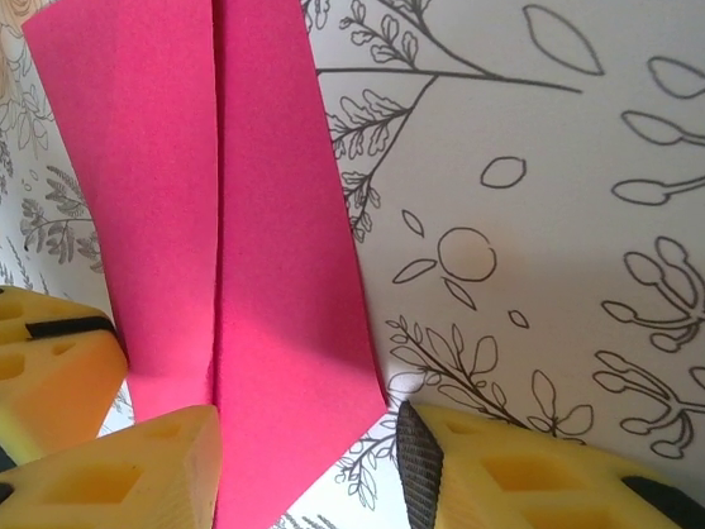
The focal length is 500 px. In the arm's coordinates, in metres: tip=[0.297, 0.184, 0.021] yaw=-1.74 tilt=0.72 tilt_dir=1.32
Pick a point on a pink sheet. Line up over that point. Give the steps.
Pink sheet: pixel (251, 300)
Where the gripper would land: (344, 397)
Gap right in the image ≈ -0.025 m
Gap up in the image ≈ 0.014 m
Image right, in the arm's axes = (cos(yaw), sin(yaw)) = (cos(-1.74), sin(-1.74)) = (-0.168, -0.986)
Image up, in the arm's axes = (-sin(yaw), cos(yaw)) = (0.986, -0.168)
Move = gap right * image right + gap up * image up = -0.025 * (-0.168, -0.986) + 0.014 * (0.986, -0.168) = (0.018, 0.022) m
New position = tip + move = (0.297, 0.184) + (0.018, 0.022) = (0.315, 0.206) m
Distance to move = sqrt(0.018^2 + 0.022^2) = 0.028 m
Lined up already (within 0.02 m)? 0.028 >= 0.02, so no
